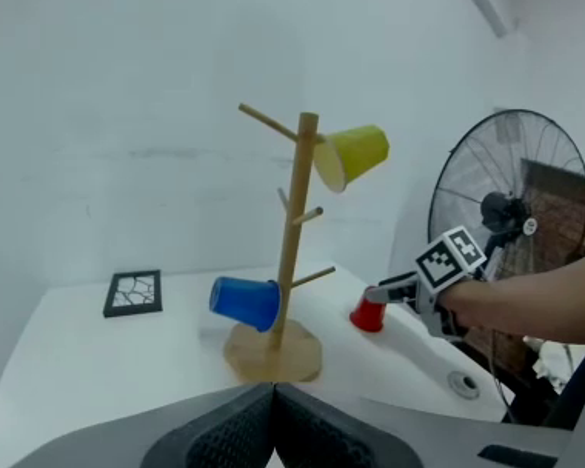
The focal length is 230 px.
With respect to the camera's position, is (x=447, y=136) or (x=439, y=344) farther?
(x=447, y=136)

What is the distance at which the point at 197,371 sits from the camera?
0.28 metres

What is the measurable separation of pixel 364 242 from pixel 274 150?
18.28 inches

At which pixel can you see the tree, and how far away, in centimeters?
(294,227), 28.1 centimeters

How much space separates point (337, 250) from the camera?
78.0 cm

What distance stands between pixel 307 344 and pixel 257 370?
103 mm

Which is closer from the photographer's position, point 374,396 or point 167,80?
point 374,396

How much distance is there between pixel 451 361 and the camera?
1.241ft

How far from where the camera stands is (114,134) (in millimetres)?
381

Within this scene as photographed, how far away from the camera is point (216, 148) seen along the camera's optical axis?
0.50 meters

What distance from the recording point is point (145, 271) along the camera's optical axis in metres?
0.49

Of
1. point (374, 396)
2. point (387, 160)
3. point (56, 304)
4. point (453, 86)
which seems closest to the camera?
point (374, 396)

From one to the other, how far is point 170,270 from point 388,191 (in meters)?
0.74

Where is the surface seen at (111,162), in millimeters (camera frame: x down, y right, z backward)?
(-159, -360, -392)

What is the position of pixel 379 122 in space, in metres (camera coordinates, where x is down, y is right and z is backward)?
(-0.353, 0.273, -0.700)

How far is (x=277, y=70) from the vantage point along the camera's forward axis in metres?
0.51

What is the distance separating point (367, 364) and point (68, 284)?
65.7 centimetres

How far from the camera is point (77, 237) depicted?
15.24 inches
